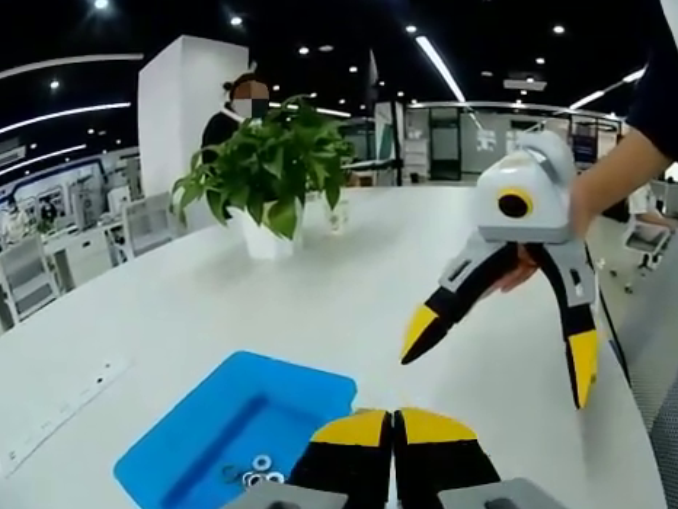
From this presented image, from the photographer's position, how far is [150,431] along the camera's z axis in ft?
0.544

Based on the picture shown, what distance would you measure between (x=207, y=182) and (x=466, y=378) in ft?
1.833

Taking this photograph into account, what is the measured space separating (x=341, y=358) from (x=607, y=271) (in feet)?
9.945

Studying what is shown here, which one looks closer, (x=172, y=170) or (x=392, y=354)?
(x=392, y=354)

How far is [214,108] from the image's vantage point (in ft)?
9.801

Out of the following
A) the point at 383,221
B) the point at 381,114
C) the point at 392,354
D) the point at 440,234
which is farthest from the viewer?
the point at 381,114

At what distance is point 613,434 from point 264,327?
413 millimetres

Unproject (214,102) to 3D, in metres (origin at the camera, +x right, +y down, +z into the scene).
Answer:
(-1.459, -1.696, 2.969)

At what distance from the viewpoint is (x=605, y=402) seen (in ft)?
0.569

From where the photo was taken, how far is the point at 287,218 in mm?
573

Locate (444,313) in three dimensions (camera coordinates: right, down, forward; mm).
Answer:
(82, 46, 228)

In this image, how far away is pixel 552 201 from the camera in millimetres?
175

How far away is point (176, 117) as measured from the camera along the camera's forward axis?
264.8 cm

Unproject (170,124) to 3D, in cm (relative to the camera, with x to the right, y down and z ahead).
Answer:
(-183.6, -137.5, 271.3)

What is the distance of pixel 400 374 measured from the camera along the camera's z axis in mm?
280

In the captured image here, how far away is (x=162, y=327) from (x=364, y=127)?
5319 mm

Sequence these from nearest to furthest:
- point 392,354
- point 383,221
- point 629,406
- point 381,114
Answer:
point 629,406, point 392,354, point 383,221, point 381,114

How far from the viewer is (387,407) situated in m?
0.241

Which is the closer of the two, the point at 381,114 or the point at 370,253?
the point at 370,253

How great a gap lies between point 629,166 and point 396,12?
383.3 centimetres

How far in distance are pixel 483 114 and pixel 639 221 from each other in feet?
13.531

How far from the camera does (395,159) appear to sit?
192.7cm

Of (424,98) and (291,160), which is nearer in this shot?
(291,160)
